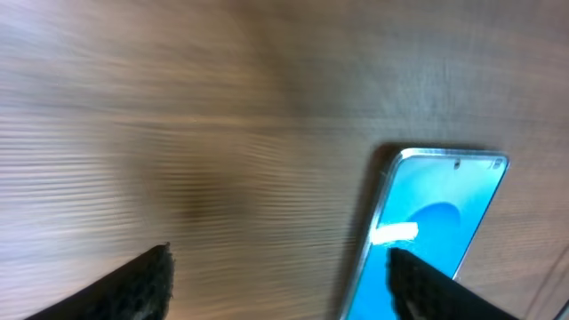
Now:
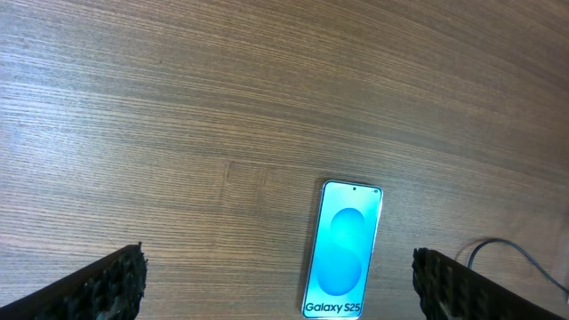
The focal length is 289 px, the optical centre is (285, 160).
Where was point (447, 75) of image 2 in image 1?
out of view
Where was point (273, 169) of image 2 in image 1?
[270, 135]
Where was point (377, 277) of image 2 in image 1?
hidden
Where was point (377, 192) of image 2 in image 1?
[499, 167]
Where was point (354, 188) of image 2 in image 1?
[456, 163]
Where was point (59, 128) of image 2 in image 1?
out of view
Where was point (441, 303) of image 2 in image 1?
on the gripper
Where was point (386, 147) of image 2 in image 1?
[537, 58]
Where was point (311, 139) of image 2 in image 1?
[373, 45]
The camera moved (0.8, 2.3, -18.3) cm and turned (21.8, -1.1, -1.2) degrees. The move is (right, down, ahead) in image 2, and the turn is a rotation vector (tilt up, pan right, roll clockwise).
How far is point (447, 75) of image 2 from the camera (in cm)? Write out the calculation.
In image 1: out of view, so can't triangulate
Depth by eye ≈ 34.1 cm
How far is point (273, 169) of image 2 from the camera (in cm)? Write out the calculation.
In image 1: (270, 135)
Lens distortion: small
Corrected for the turn = (270, 135) rotated by (-21.8, 1.1, 1.2) degrees = (274, 247)
Parallax in y = 247 - 169 = 78 px
Pixels from centre = 247 - 160 = 87 px
Depth = (focal length × move down - pixels from centre × move ahead) / parallax = (289 × 2.3 - 87 × (-18.3)) / 78 = (664.7 - (-1592.1)) / 78 = 2256.8 / 78 = 28.9 cm
